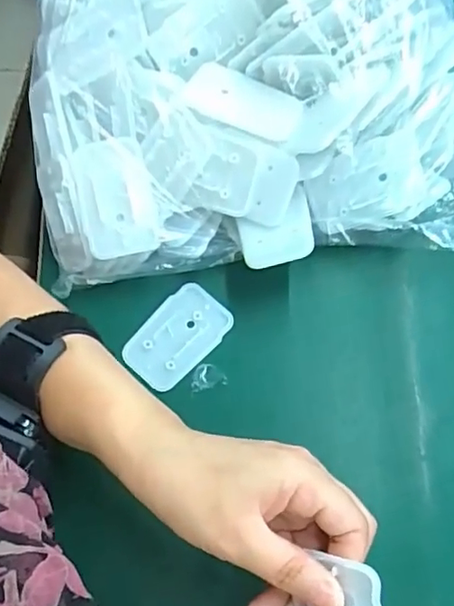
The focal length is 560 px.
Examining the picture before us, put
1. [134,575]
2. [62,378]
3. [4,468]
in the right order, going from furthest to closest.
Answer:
[134,575], [62,378], [4,468]

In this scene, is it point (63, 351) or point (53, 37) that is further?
point (53, 37)

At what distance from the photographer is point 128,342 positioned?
1.217 ft

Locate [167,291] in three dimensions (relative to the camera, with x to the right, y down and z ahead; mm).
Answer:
(-39, -6, 384)

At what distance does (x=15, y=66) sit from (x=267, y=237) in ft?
3.73

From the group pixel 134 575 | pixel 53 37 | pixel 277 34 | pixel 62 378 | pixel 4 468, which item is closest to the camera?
pixel 4 468

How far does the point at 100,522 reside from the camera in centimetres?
30.9

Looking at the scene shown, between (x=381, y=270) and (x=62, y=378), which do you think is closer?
(x=62, y=378)

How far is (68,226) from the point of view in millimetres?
371

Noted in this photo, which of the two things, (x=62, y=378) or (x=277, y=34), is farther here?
(x=277, y=34)

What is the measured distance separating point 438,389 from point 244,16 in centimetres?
24.9

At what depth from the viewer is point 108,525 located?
31.0 cm

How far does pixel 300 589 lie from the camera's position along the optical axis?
22.7 centimetres

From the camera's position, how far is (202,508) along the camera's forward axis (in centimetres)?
23.0

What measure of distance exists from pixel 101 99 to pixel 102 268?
0.10 metres

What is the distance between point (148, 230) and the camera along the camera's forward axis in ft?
1.18

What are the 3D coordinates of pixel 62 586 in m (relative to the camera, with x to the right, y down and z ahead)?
(-0.067, 0.115, 0.219)

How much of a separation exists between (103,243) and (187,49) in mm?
128

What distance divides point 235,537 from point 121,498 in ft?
0.34

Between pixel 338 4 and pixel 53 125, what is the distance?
0.18 metres

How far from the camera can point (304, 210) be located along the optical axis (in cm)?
34.4

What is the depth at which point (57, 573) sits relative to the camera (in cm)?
21.8

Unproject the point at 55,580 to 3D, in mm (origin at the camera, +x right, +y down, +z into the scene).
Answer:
(-69, 111, 216)
